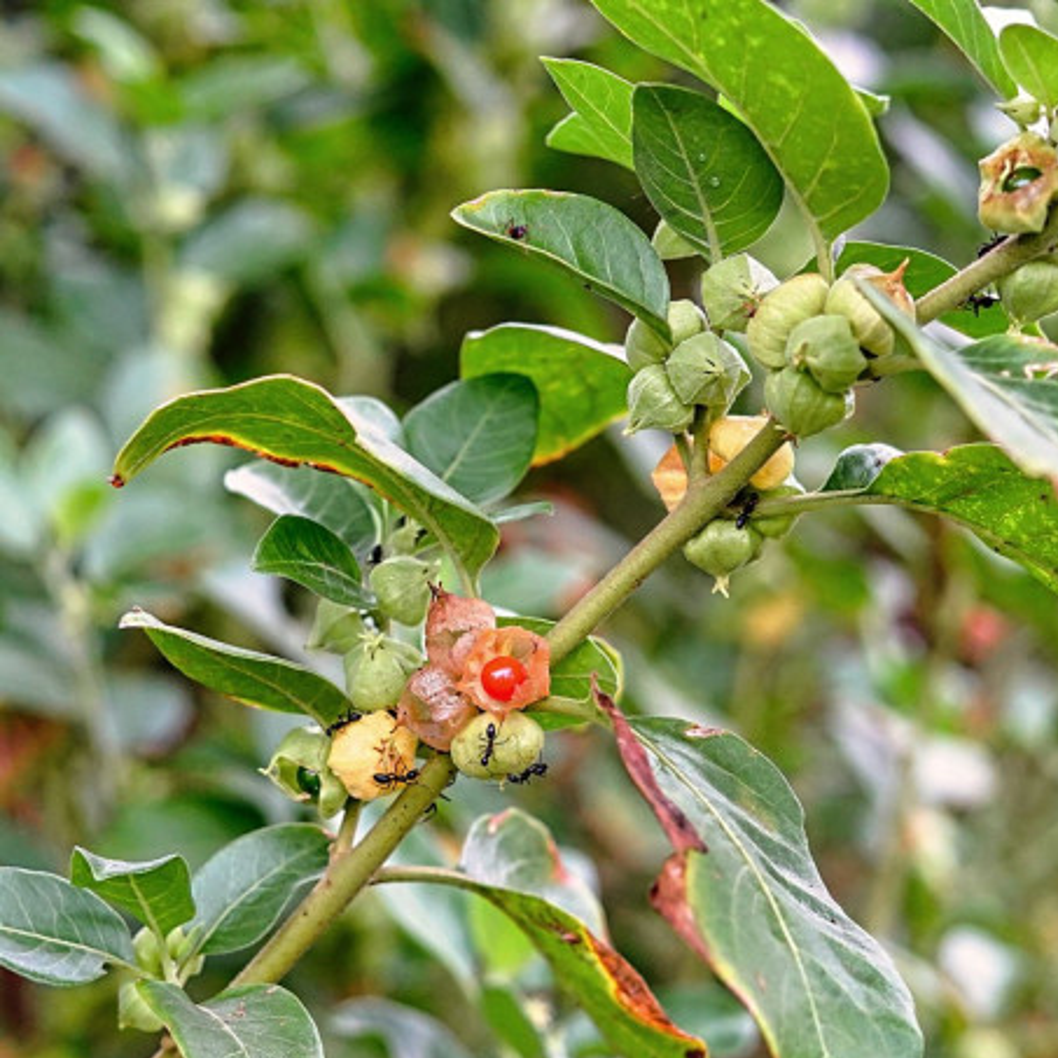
Find the distance between the fruit cluster at (715, 374) and the camera. Tell me briefly. Answer: Relative to the camera, the fruit cluster at (715, 374) sits at a depth of 316mm.
What is the maximum extent of the unripe fruit at (498, 746)? Tell me briefly. Answer: The longest visible dimension of the unripe fruit at (498, 746) is 12mm.
What's your best estimate of how long the fruit cluster at (715, 374) is? Tell me briefly. Answer: A ruler laid along the fruit cluster at (715, 374) would read about 42mm.
